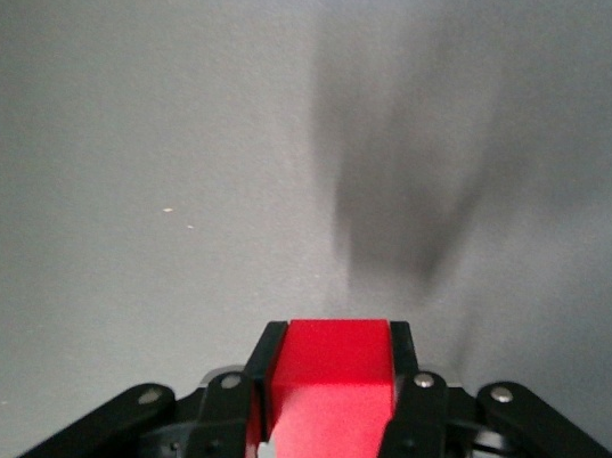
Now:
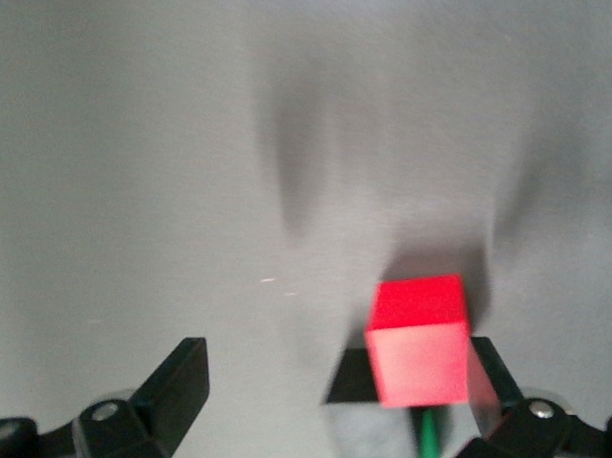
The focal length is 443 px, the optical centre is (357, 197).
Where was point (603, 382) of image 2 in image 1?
[479, 343]
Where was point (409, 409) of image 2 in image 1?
moved
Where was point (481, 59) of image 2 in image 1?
[396, 5]
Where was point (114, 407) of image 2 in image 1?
on the gripper
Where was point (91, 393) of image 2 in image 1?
out of view
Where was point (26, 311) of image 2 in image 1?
out of view
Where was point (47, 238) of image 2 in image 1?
out of view
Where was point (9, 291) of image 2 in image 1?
out of view
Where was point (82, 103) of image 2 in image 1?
out of view
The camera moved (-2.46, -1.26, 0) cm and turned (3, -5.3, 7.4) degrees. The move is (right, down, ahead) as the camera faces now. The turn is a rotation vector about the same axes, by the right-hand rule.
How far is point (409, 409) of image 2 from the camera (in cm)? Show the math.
In image 1: it moved, so can't triangulate
Depth by eye: about 17.2 cm
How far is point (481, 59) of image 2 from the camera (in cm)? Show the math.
In image 1: (396, 5)
Lens distortion: small
Without the rotation = (396, 5) rotated by (-3, 5.3, -7.4) degrees = (413, 24)
Disparity in x = 413 - 481 = -68 px
Pixels from centre = 413 - 357 = 56 px
Depth = (focal length * move right - pixels from centre * move ahead) / disparity = (443 * (-2.46) - 56 * 0) / (-68) = (-1089.78 - 0) / (-68) = -1089.78 / (-68) = 16.0 cm
